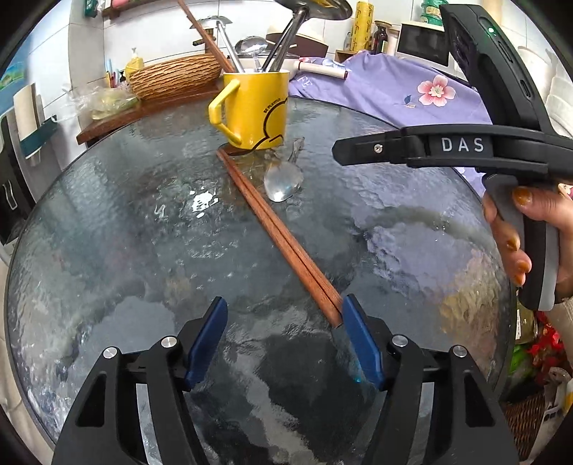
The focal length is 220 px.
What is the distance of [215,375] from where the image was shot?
0.328 feet

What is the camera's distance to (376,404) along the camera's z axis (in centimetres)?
9.1

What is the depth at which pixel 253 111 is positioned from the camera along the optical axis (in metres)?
0.224

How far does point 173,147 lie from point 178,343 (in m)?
0.302

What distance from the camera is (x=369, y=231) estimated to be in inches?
7.12

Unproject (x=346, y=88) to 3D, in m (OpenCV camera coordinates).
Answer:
(0.217, -0.550, 0.633)

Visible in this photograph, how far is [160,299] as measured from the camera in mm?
126

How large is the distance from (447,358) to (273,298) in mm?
105

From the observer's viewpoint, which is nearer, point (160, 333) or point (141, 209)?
point (160, 333)

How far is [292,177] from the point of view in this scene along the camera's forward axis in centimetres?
21.4

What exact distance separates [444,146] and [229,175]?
8.04 inches

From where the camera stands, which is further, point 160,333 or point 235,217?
point 235,217

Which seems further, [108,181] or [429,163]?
[108,181]

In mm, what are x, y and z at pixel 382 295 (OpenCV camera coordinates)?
(67, 38, 140)

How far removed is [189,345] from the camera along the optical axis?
0.070m

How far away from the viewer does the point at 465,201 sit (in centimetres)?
24.2

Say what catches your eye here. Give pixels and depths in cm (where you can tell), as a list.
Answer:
- yellow mug (256, 111): 22.4 cm
- purple flowered cloth (411, 96): 61.9 cm
- round glass table (107, 222)
- metal spoon (282, 180): 21.0 cm
- wicker basket (172, 78): 49.9 cm

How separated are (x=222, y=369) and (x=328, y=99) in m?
0.830
